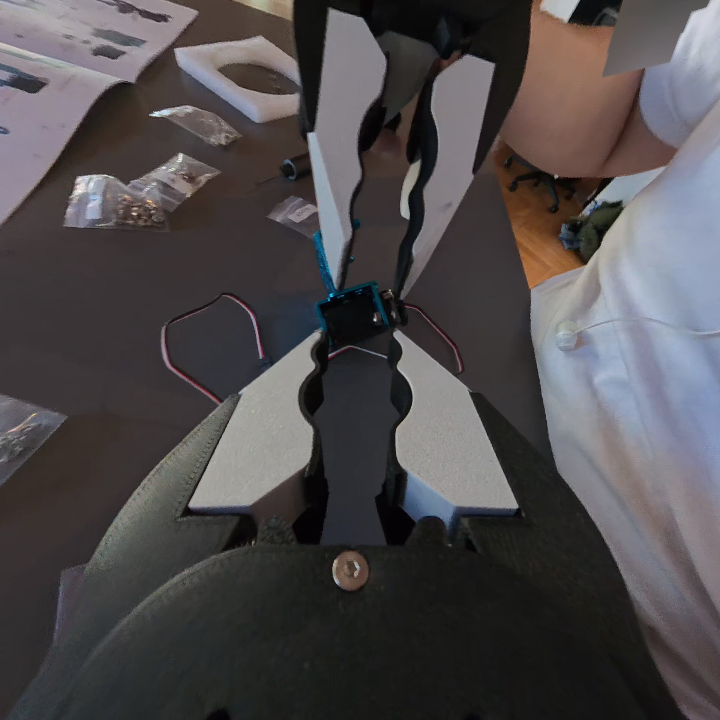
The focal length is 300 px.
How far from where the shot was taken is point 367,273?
0.24 meters

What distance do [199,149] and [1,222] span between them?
14.8cm

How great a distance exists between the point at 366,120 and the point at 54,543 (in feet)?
0.73

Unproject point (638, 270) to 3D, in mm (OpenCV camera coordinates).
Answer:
(174, -56, 189)

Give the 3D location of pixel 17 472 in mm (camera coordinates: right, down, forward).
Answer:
(-151, 50, 134)

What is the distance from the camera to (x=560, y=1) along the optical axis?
266.8 centimetres

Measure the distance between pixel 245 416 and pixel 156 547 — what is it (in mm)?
35

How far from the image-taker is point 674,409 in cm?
15.9

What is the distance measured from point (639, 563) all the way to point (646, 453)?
0.182 ft

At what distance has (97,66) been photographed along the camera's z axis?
27.7 cm

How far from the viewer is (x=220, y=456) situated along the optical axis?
75mm

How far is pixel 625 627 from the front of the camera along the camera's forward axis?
0.05 m

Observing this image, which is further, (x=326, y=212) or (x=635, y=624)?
(x=326, y=212)

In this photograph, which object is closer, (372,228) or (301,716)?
(301,716)

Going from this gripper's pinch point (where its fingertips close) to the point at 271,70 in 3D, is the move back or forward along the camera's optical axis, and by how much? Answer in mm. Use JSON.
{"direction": "forward", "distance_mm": 206}

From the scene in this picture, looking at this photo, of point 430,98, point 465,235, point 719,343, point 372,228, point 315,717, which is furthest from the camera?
point 465,235

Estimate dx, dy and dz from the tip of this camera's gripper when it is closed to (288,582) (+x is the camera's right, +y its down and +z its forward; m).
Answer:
(-0.011, 0.050, -0.104)

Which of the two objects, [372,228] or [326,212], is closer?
[326,212]

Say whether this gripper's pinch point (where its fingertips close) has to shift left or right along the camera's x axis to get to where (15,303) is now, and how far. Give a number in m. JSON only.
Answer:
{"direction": "left", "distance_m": 0.190}

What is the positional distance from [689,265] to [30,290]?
369 mm

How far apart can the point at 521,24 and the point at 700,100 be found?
0.20 metres

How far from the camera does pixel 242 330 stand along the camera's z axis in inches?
7.58

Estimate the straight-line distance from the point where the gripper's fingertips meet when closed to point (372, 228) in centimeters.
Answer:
15.6

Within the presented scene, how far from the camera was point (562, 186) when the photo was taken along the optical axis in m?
2.69

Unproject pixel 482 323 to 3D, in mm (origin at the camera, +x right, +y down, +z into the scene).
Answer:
(99, -30, 246)

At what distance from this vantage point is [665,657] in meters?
0.15

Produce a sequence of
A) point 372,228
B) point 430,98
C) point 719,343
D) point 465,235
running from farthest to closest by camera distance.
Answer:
1. point 465,235
2. point 372,228
3. point 719,343
4. point 430,98
